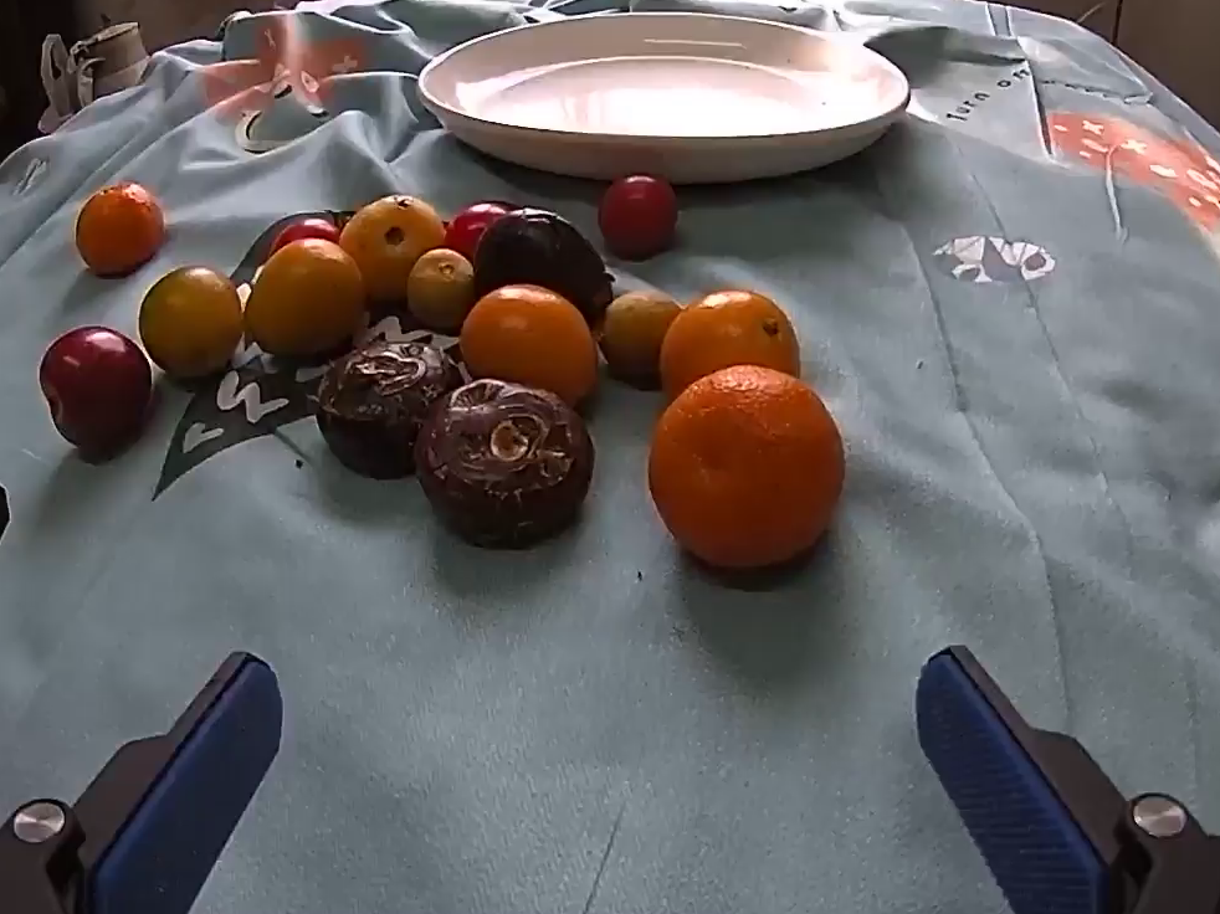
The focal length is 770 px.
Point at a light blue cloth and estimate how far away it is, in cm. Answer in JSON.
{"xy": [601, 858], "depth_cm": 12.3}
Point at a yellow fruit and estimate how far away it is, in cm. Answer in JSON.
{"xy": [305, 303], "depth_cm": 23.0}
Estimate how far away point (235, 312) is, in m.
0.235
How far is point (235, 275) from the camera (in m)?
0.292
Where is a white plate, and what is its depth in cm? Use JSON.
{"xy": [595, 96], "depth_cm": 40.4}
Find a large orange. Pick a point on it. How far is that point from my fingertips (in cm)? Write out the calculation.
Where the fingertips would meet: pixel (609, 649), depth ≈ 12.9 cm
Large orange: pixel (747, 461), depth ≈ 15.6 cm
Ahead = object depth - fingertip depth = 15.6 - 12.9 = 2.7 cm
Right of the fingertips ≈ 2.9 cm
Down from the fingertips ≈ -3.2 cm
Total distance = √(ahead² + right² + down²) = √(2.7² + 2.9² + (-3.2)²) = 5.1 cm
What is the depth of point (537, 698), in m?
0.150
